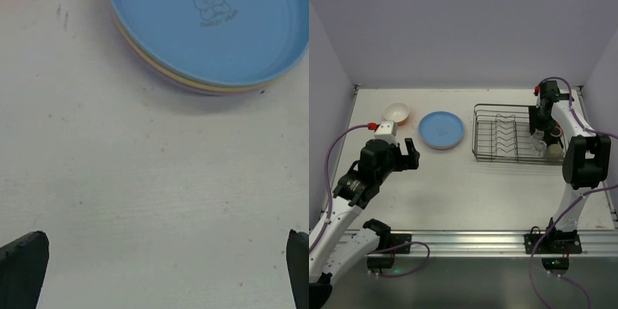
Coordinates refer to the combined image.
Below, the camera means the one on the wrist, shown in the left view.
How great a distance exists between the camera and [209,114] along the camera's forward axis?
38.4 cm

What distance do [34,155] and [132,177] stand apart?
0.084 metres

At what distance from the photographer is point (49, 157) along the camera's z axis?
1.162ft

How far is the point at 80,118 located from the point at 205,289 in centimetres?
18.4

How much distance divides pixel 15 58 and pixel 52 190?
0.121 metres

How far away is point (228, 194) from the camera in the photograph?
36.7cm

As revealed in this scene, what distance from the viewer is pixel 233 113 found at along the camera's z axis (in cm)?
38.8

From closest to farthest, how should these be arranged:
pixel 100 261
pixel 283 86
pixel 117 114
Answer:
pixel 100 261, pixel 117 114, pixel 283 86

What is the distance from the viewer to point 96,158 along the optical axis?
0.359 metres

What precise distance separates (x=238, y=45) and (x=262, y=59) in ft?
0.084

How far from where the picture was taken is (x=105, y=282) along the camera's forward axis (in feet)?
1.095

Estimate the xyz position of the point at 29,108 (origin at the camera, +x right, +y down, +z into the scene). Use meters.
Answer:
(-0.106, -0.039, 0.363)

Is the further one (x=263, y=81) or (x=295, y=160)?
(x=295, y=160)

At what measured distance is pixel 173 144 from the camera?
1.219 ft

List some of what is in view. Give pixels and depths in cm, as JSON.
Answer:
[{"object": "blue plate", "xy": [210, 5], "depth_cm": 39.1}]

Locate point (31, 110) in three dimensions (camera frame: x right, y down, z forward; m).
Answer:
(-0.105, -0.037, 0.363)

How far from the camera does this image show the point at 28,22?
383 mm

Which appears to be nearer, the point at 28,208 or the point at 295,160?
the point at 28,208
